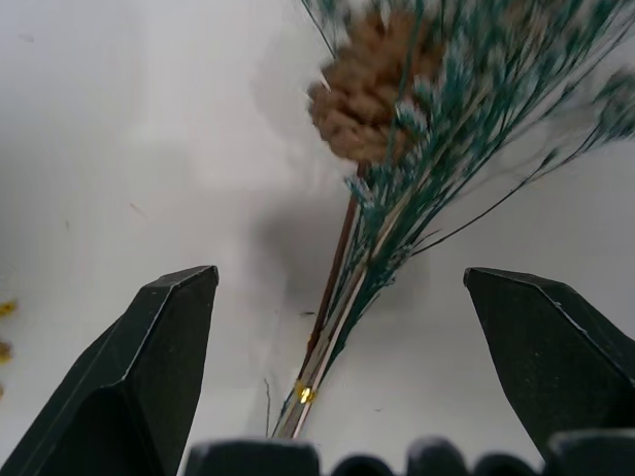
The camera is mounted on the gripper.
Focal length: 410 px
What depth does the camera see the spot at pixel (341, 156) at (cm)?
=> 10.8
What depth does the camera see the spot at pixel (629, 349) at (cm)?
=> 6.4
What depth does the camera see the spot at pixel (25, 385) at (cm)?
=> 13.3
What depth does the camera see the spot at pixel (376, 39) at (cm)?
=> 10.0
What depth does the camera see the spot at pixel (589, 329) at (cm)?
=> 6.8
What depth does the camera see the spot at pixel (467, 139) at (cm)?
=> 10.4
